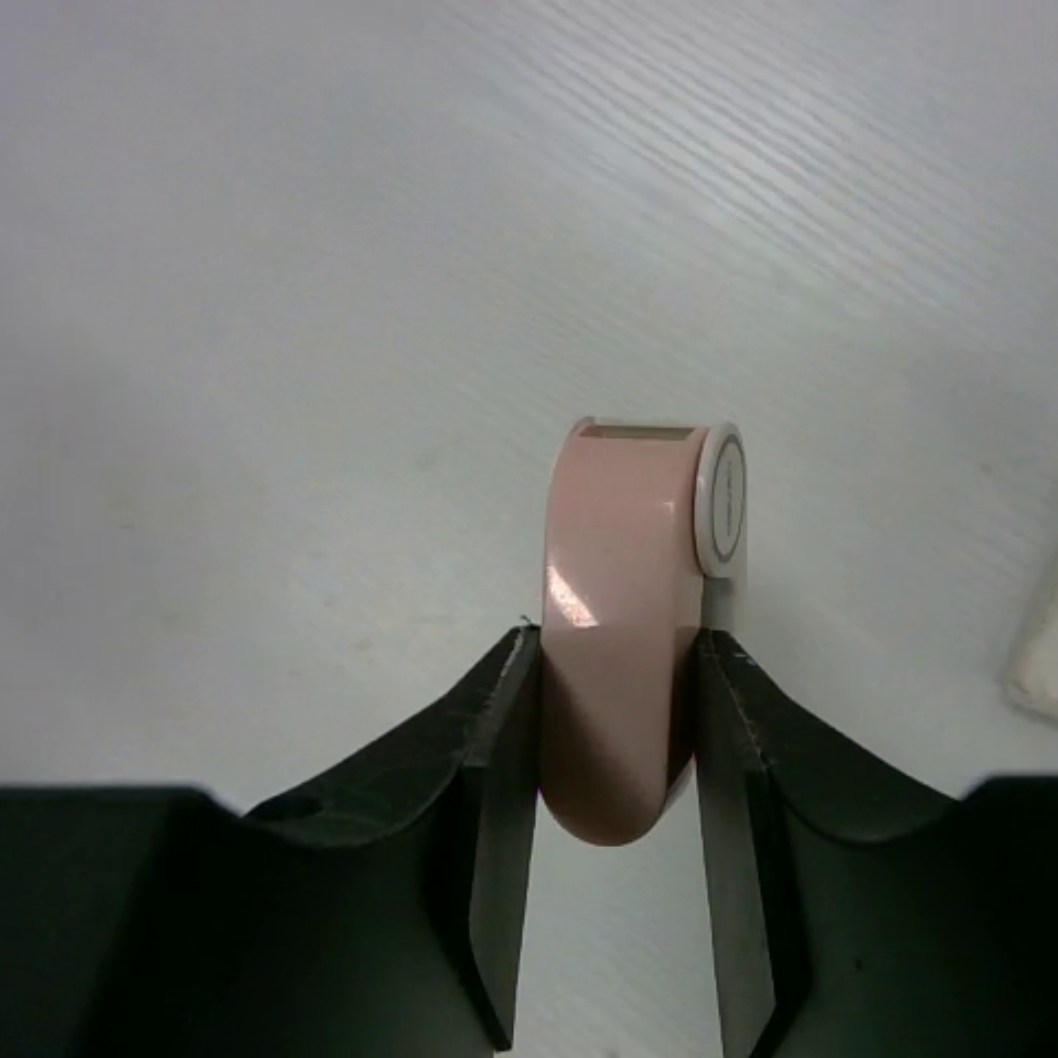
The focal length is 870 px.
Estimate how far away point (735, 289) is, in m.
0.228
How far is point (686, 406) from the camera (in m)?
0.233
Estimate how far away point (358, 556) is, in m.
0.261
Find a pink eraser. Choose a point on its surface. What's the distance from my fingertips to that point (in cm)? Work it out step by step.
Where the fingertips would meet: at (616, 647), depth ≈ 14.9 cm
Pink eraser: at (622, 549), depth ≈ 12.8 cm
Forward = object depth − fingertip depth = 12.8 − 14.9 = -2.1 cm
Right of the fingertips ≈ 0.1 cm
Down from the fingertips ≈ -1.7 cm
Total distance = √(forward² + right² + down²) = √((-2.1)² + 0.1² + (-1.7)²) = 2.7 cm
